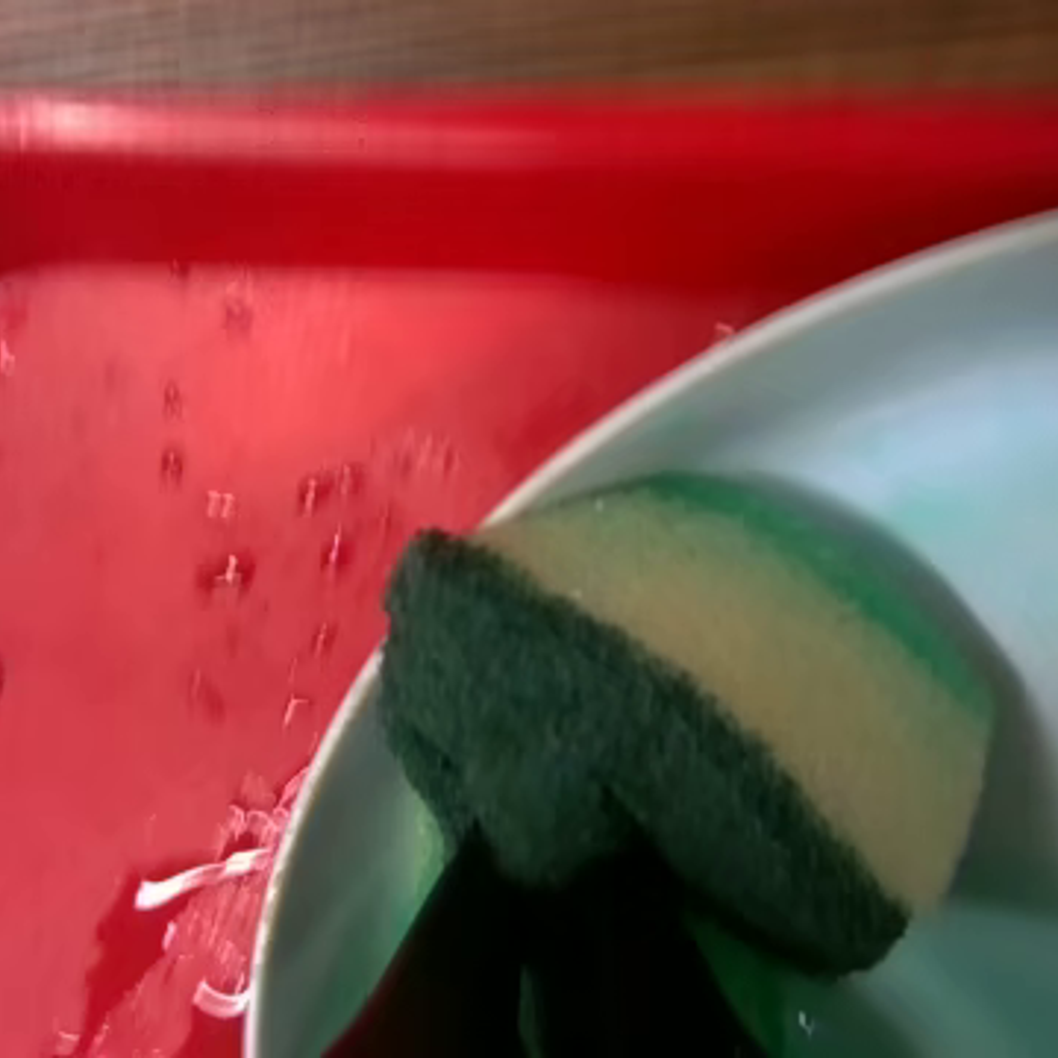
**Which way does the sponge at <683, 680> have to go in the picture to reach the red tray at <121, 348>? Up or down?**
up

**In terms of the image's left and right, which way does the red tray at <121, 348> go to reach the sponge at <683, 680>?**
right

**Does the sponge at <683, 680> exceed the width that fits between gripper fingers opened to 6 cm? (yes/no)**
no

